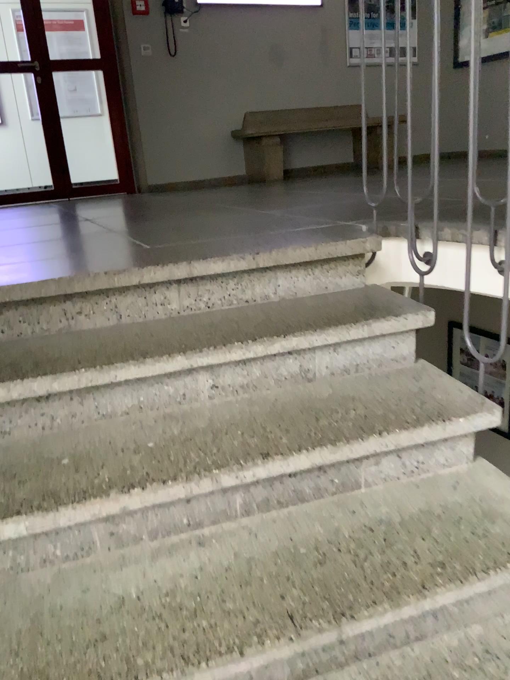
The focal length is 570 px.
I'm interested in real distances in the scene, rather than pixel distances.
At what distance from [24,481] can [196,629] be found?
49 centimetres

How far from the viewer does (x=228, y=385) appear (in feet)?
4.88

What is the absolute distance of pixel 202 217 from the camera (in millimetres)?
2596

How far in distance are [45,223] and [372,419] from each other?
2311 millimetres

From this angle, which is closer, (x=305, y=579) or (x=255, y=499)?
(x=305, y=579)

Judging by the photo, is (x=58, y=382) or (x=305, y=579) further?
(x=58, y=382)

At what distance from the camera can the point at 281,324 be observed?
1618mm

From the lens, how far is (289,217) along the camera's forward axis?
2359 mm

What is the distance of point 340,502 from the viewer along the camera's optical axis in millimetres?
1311

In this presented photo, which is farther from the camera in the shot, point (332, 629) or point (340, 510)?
point (340, 510)

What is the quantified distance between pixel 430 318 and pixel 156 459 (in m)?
0.86

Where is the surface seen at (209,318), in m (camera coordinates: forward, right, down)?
(1.65, -0.13, -0.04)

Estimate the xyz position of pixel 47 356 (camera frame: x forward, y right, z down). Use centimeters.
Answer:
(148, -54, 6)

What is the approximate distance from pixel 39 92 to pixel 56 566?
435 cm

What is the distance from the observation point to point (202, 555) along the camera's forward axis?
1.18 meters

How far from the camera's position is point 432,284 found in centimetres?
184

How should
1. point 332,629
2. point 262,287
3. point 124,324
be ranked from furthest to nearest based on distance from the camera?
point 262,287 → point 124,324 → point 332,629

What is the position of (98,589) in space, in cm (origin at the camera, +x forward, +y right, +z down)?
(111, -30, 50)

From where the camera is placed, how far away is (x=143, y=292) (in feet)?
5.46

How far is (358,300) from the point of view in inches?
66.5

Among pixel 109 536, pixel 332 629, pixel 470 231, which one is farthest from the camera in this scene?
pixel 470 231

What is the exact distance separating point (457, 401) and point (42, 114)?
4365 millimetres

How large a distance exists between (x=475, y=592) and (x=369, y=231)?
1.33 m
